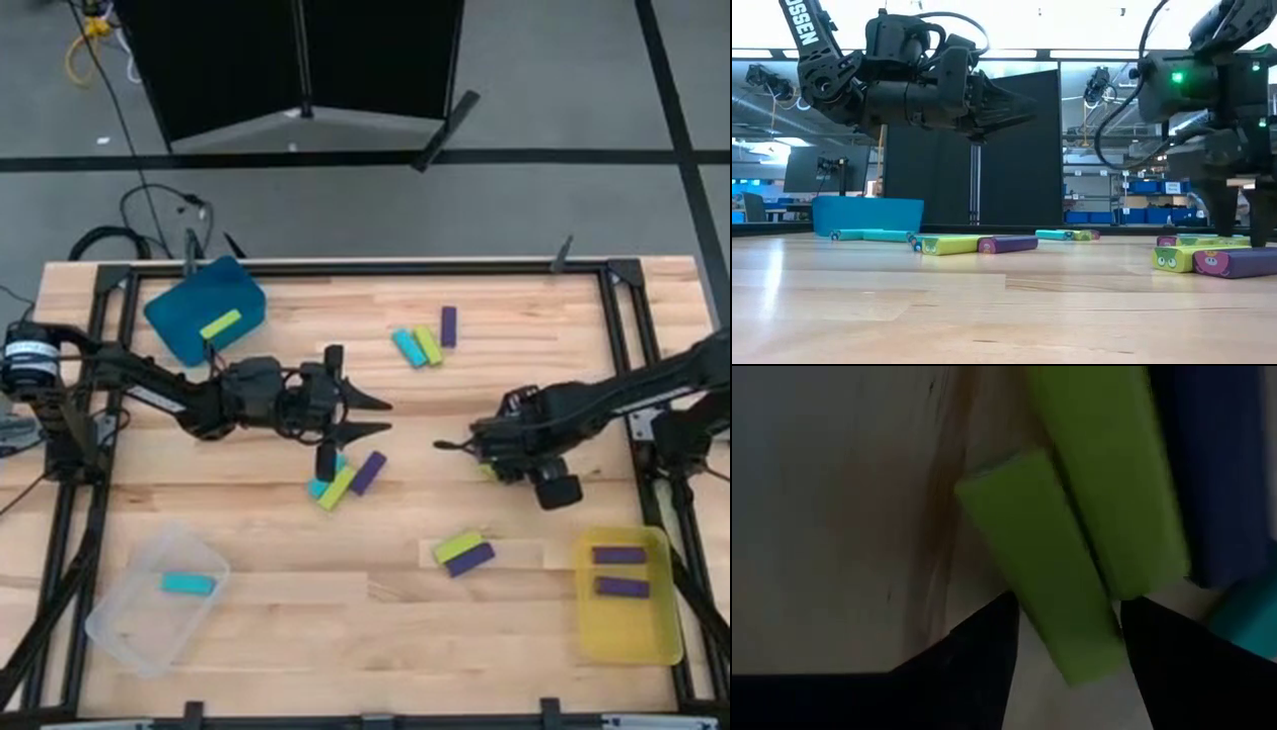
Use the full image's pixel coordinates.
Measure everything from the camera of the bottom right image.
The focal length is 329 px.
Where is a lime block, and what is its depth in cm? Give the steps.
Pixel: (1047, 558)
Edges: (1010, 588), (1088, 552)
Apparent size = √((1088 − 1010)² + (588 − 552)²) = 86 px
Real size ≈ 2.4 cm
Depth = focal length × real size / apparent size = 329 × 2.4 / 86 = 9.2 cm
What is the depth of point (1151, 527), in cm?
8.7
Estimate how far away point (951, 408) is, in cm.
8.2
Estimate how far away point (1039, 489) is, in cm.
7.9
